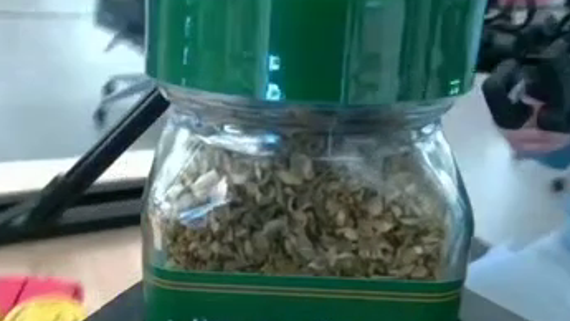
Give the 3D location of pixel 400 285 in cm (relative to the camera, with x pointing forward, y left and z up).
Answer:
(6.8, -1.4, -1.6)

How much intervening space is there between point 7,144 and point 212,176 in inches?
99.34

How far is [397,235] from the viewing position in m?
0.07

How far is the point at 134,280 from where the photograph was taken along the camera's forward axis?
494mm

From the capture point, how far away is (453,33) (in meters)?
0.07

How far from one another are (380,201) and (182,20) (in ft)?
0.11

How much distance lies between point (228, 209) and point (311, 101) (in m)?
0.02

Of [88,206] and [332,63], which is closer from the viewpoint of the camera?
[332,63]

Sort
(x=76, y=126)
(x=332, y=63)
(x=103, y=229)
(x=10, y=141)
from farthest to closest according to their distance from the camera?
(x=76, y=126) → (x=10, y=141) → (x=103, y=229) → (x=332, y=63)

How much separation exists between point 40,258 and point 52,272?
25mm

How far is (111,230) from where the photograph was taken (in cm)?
56.0

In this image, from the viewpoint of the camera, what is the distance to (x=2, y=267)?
1.568 ft

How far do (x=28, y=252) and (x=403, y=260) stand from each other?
517 mm

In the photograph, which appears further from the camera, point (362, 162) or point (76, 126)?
point (76, 126)

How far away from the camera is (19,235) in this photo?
0.50 meters

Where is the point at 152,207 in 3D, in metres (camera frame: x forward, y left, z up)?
(0.071, 0.018, -0.006)

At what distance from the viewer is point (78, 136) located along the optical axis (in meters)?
2.44

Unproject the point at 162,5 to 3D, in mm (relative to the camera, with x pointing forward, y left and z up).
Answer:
(68, 16, 20)

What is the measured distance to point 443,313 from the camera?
0.231 ft

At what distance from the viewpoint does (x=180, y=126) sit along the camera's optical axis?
2.86 inches

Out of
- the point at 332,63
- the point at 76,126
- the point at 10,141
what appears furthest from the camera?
the point at 76,126

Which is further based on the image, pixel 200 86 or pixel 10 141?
pixel 10 141
